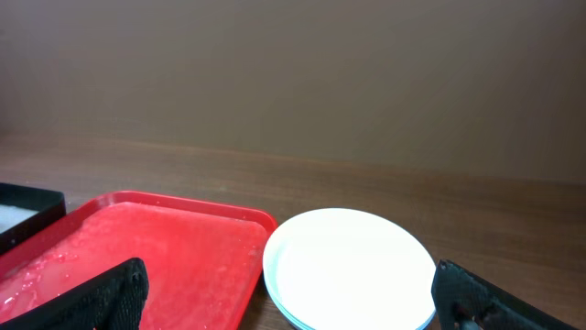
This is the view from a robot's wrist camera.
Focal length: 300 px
The jaws are nearer to one of the white plate @ (349, 266) and the red tray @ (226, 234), namely the white plate.
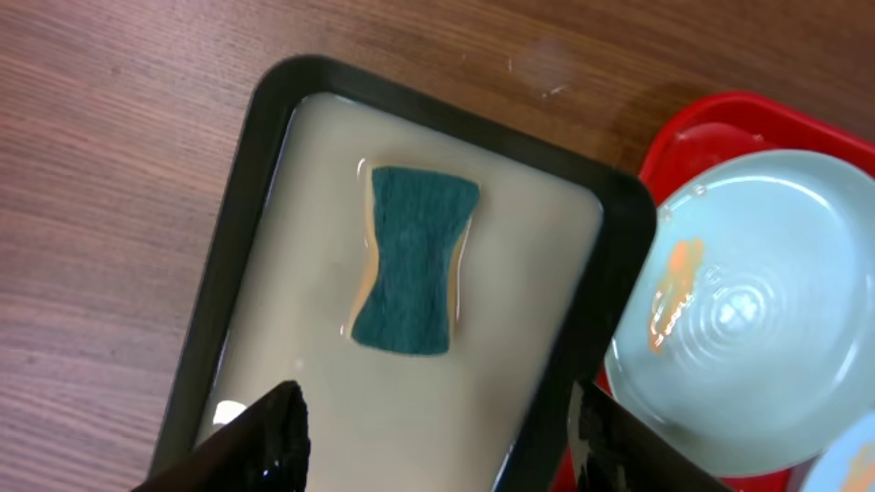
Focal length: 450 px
The jaws are nearer to one of the red tray @ (733, 123) and the sponge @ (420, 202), namely the sponge.
